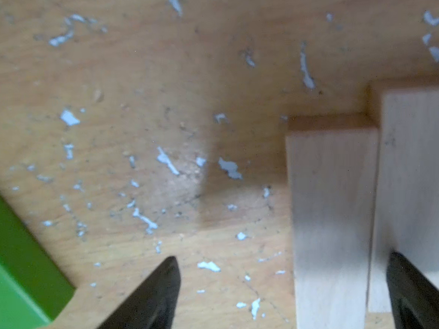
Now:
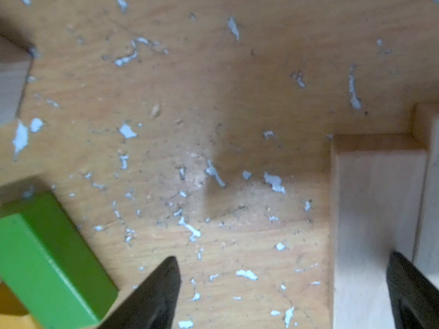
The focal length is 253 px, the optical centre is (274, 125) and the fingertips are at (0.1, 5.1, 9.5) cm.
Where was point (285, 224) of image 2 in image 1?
[244, 212]
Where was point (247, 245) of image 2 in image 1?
[207, 235]
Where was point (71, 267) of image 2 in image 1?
[17, 266]
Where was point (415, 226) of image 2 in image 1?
[370, 207]
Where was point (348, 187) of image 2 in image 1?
[300, 170]
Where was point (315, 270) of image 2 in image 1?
[279, 259]
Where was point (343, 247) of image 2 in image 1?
[299, 232]
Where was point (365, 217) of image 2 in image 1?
[320, 200]
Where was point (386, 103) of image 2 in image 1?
[340, 82]
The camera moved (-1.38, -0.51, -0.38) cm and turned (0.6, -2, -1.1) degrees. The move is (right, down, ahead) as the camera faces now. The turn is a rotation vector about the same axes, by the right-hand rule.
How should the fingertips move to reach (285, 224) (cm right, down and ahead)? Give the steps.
Same point in image 1: (244, 212)
Lens distortion: small
With the camera's turn undone = (244, 212) rotated by (-0.6, 2, 1.1) degrees = (251, 214)
Shift in x = 251 - 285 = -34 px
Pixels from centre = 251 - 274 = -23 px
Depth = (focal length * move right - pixels from centre * move ahead) / shift = (253 * (-1.38) - (-23) * (-0.38)) / (-34) = (-349.14 - 8.74) / (-34) = -357.88 / (-34) = 10.5 cm
Right of the camera: about 0.5 cm
Down from the camera: about 3.8 cm
From the fingertips = (right, down, depth) - fingertips = (0.5, 3.8, 10.5) - (0.1, 5.1, 9.5) = (0.4, -1.3, 1.0) cm
Between the fingers? maybe
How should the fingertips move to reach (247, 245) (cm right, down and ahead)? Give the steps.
Same point in image 1: (207, 235)
Lens distortion: small
With the camera's turn undone = (207, 235) rotated by (-0.6, 2, 1.1) degrees = (214, 236)
Shift in x = 214 - 247 = -33 px
Pixels from centre = 214 - 274 = -60 px
Depth = (focal length * move right - pixels from centre * move ahead) / shift = (253 * (-1.38) - (-60) * (-0.38)) / (-33) = (-349.14 - 22.8) / (-33) = -371.94 / (-33) = 11.3 cm
Right of the camera: about -1.2 cm
Down from the camera: about 5.0 cm
From the fingertips = (right, down, depth) - fingertips = (-1.2, 5.0, 11.3) - (0.1, 5.1, 9.5) = (-1.3, -0.1, 1.8) cm
Between the fingers? no
